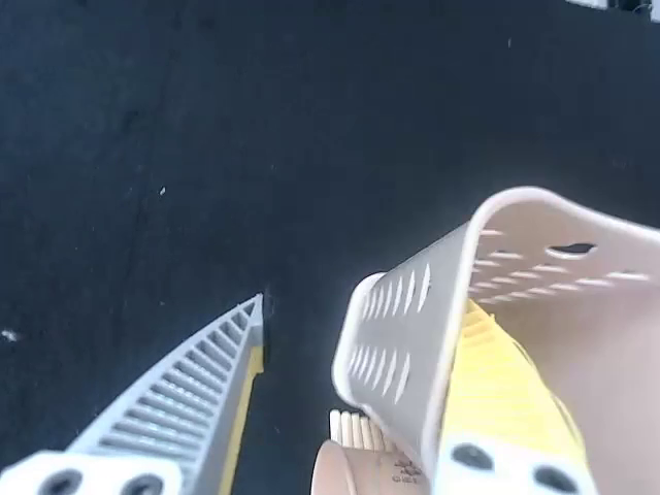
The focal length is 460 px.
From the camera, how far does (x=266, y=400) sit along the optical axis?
24.3 cm

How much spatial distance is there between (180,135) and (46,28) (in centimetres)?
9.6

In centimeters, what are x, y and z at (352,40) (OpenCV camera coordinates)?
(1.4, -12.7, 28.7)

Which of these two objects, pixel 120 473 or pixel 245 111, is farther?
pixel 245 111

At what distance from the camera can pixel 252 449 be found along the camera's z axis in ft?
0.781

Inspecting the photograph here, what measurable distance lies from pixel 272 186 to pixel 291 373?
0.103 meters

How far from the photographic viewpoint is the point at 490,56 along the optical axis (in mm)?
303

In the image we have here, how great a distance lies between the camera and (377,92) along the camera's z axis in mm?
284

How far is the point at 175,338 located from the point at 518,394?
184 mm

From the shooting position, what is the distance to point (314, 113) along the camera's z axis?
0.273 meters

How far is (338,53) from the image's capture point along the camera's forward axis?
283mm

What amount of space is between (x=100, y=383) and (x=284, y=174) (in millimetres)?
142

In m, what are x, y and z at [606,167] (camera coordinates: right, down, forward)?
(0.179, -0.052, 0.302)

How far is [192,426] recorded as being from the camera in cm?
8.1

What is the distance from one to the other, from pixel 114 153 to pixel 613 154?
12.00 inches

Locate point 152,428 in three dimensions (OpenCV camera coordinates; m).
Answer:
(-0.030, 0.031, 0.079)

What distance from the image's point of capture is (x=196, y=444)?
7.7cm

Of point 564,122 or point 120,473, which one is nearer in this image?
point 120,473

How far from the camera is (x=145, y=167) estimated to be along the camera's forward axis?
25.1cm

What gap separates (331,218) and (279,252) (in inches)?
1.39
